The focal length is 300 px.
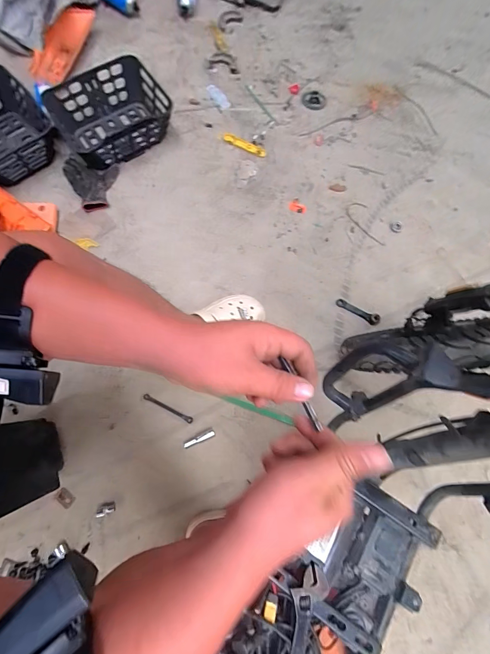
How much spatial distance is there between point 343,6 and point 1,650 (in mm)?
1994

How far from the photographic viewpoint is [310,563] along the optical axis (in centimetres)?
43.3

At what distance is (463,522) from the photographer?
2.345 ft

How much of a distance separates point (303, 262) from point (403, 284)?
30.0cm

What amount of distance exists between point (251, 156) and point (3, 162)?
723 millimetres

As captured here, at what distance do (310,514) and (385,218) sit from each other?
96.5cm

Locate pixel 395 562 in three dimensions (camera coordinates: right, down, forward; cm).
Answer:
(22.9, 36.0, 45.7)

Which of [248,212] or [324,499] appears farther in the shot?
[248,212]

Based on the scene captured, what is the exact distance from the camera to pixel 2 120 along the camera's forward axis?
3.013ft

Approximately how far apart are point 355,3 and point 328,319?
55.69 inches

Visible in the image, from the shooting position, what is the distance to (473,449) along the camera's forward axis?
0.352 m

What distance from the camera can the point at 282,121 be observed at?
3.453ft

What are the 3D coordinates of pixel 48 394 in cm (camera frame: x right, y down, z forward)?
(-17.1, 5.9, 25.5)

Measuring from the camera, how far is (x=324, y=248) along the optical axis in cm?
92.3

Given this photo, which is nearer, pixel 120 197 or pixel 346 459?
pixel 346 459

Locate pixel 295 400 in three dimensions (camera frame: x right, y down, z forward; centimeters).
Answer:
(4.1, 6.1, 25.2)

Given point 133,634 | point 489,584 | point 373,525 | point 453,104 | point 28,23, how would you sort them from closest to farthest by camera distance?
point 133,634, point 373,525, point 489,584, point 28,23, point 453,104

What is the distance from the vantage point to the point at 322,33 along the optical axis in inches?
47.65

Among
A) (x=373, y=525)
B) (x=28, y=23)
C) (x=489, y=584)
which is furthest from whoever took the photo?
(x=28, y=23)

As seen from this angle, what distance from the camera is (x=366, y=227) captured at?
0.949 m

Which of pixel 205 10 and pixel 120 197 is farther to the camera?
pixel 205 10

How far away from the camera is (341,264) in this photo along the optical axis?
0.907 m

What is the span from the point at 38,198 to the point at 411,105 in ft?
4.122
